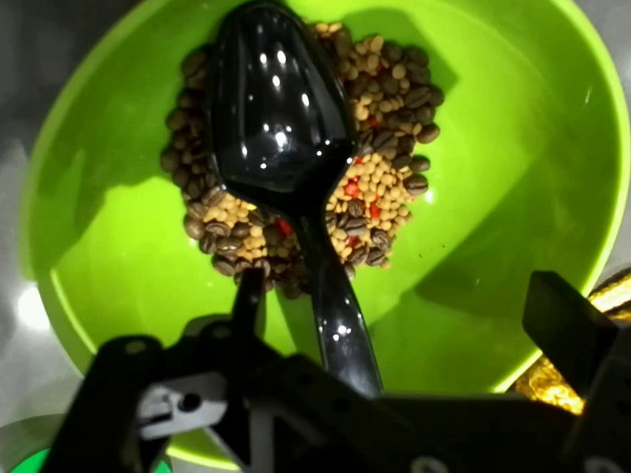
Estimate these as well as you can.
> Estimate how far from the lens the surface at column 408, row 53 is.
189 mm
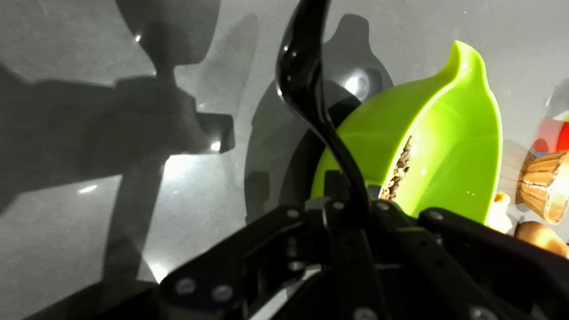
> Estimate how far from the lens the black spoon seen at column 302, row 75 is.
122 mm
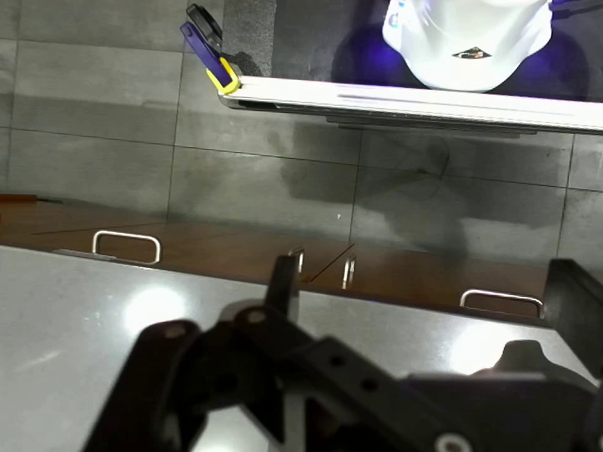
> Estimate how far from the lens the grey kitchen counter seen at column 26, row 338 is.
590 mm
